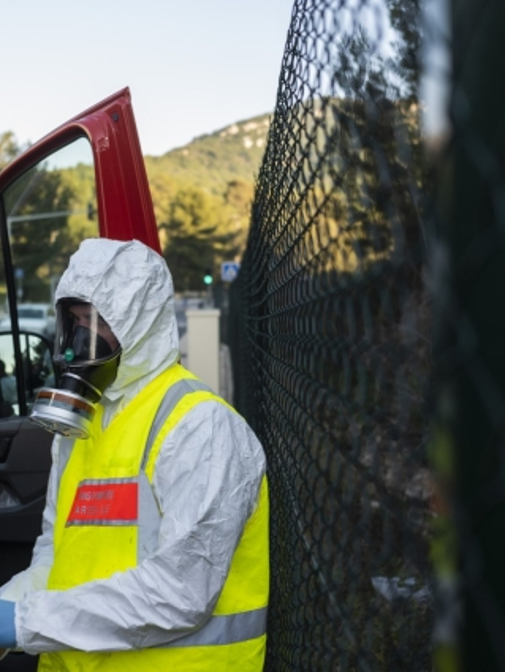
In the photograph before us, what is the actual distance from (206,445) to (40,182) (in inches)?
74.7

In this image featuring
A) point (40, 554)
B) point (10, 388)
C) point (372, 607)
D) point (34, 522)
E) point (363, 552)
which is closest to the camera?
point (372, 607)

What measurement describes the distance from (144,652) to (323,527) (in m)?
0.50

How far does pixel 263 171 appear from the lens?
12.8ft

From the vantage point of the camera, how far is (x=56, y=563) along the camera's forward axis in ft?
7.71

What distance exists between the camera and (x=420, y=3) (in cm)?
104

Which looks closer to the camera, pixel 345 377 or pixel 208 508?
pixel 345 377

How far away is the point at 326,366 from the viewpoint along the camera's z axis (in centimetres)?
206

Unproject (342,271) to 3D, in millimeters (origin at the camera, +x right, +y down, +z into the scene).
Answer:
(155, -111, 1743)

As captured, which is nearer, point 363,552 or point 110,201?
point 363,552

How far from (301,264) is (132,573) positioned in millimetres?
795

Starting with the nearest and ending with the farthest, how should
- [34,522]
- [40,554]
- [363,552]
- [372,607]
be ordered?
[372,607] < [363,552] < [40,554] < [34,522]

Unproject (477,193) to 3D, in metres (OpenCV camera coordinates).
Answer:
(0.17, -0.11, 0.76)

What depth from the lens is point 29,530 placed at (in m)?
3.05

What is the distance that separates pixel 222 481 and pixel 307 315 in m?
0.41

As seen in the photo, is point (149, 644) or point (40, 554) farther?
point (40, 554)

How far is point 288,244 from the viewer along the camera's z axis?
2614 millimetres

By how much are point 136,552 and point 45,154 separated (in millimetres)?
1655

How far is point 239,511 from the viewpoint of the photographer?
7.02ft

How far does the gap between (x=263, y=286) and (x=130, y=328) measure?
1586 mm

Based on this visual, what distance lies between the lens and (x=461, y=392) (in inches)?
30.2

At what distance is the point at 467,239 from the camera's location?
0.76 metres

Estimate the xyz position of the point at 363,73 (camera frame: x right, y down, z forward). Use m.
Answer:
(0.16, -0.38, 1.49)
